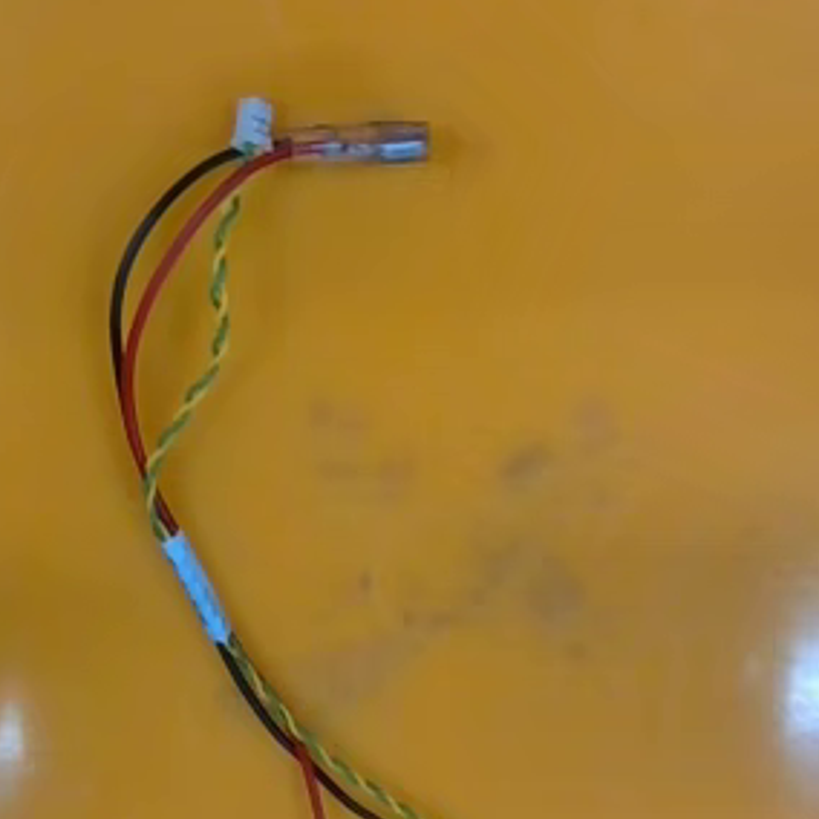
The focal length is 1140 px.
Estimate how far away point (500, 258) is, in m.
0.199
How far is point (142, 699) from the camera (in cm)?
22.5
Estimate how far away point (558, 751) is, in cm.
23.3
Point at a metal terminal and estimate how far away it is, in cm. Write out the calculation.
Position in the image: (387, 139)
Endpoints: (289, 142), (428, 142)
Apparent size = 428 - 289 = 139 px
True size ≈ 2.3 cm
Distance from the camera = focal length × true size / apparent size = 1140 × 2.3 / 139 = 18.9 cm
